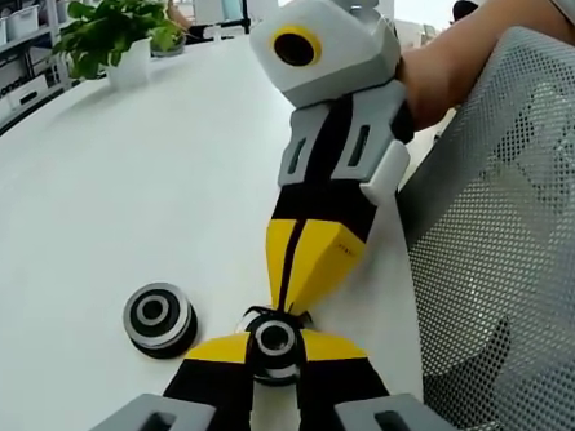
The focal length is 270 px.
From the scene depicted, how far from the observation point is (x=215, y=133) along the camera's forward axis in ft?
1.08

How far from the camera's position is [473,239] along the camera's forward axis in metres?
0.16

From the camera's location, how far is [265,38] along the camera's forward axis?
12.7cm

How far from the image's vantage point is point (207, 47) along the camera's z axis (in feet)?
3.44

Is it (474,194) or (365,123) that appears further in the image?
(474,194)

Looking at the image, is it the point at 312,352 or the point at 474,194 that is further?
the point at 474,194

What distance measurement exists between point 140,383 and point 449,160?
26.6 centimetres

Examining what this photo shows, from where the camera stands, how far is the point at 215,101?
424 millimetres

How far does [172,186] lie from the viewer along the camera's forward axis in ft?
0.81

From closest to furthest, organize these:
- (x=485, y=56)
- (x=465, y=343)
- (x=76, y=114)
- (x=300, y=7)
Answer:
1. (x=300, y=7)
2. (x=465, y=343)
3. (x=485, y=56)
4. (x=76, y=114)

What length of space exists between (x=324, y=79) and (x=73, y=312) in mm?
231

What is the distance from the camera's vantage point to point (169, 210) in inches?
8.71

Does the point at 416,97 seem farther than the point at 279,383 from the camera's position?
Yes

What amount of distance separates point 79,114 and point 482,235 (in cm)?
76.9

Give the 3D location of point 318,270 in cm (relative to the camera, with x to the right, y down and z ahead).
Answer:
(1.4, 2.4, 11.9)

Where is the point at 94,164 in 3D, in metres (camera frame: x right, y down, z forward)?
(-0.255, -0.066, 0.294)

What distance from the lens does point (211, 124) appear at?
0.35 meters

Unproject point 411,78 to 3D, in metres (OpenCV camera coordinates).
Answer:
(0.086, -0.094, 0.158)

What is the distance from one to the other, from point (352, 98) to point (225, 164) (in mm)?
161

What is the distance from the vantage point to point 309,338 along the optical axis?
104mm

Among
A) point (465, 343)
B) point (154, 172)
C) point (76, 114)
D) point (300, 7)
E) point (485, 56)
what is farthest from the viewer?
point (76, 114)

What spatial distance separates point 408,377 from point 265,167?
0.22 m

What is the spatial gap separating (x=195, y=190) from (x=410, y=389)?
0.751 ft
